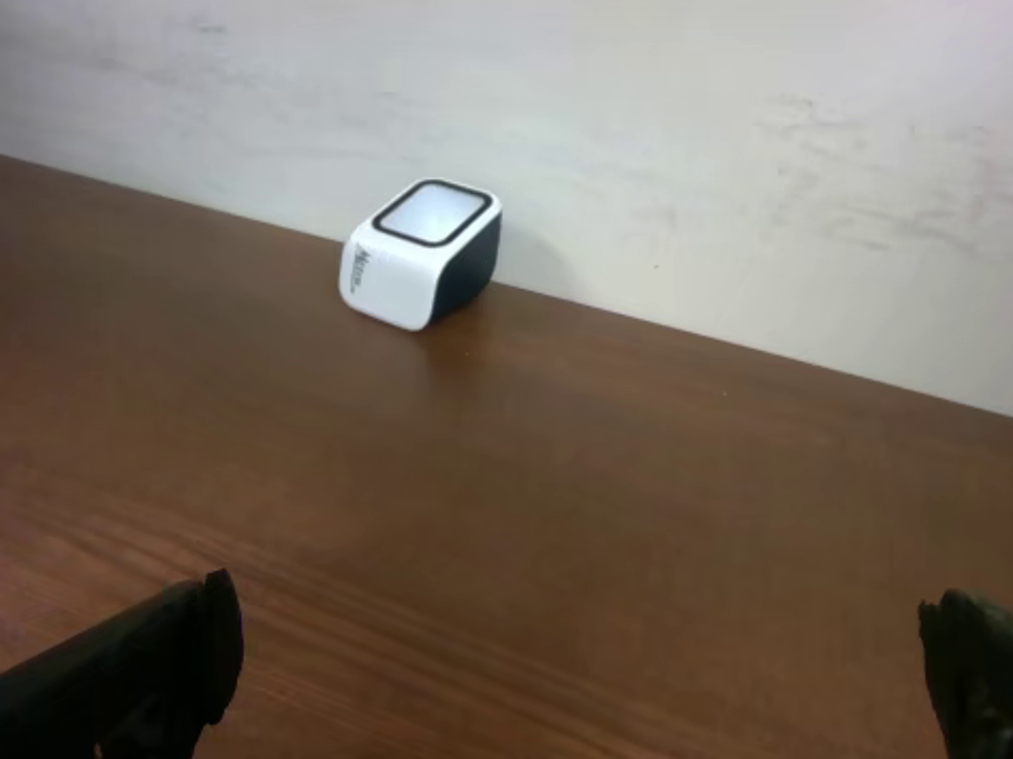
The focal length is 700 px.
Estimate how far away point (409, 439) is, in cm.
42.4
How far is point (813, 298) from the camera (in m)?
0.597
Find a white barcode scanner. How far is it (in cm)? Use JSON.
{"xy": [417, 264], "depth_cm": 52.5}
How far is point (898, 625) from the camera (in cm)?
35.4
